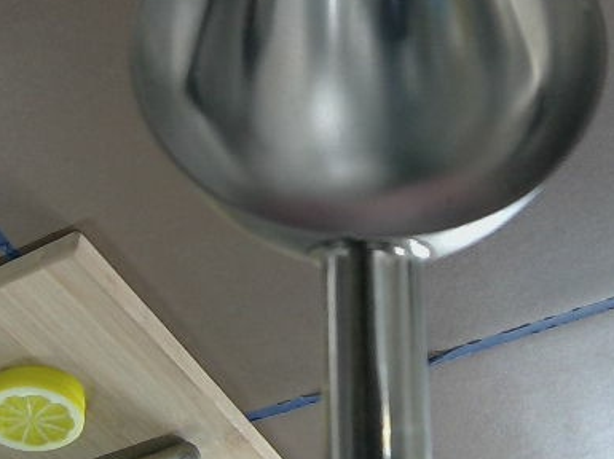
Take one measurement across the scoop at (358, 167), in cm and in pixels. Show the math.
Physical size ~ 6.2 cm
Edge pixels: (181, 167), (555, 167)
Size in the image = 555 - 181 = 374 px
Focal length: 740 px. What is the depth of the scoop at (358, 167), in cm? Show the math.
Distance from the camera = focal length * physical size / size in the image = 740 * 6.2 / 374 = 12.3 cm
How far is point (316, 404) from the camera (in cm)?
49.3
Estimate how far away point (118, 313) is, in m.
0.404
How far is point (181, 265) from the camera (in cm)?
41.1
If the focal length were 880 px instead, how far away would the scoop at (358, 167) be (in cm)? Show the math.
Distance from the camera = focal length * physical size / size in the image = 880 * 6.2 / 374 = 14.6 cm
